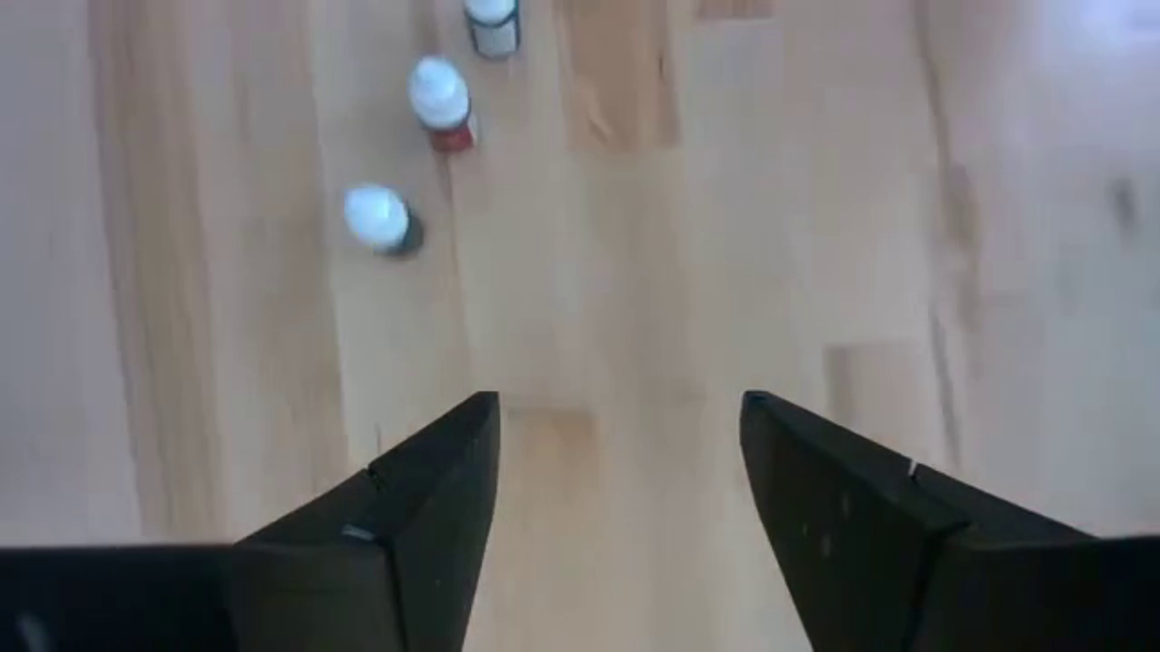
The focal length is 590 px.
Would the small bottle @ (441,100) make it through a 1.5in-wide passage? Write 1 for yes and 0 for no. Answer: 1
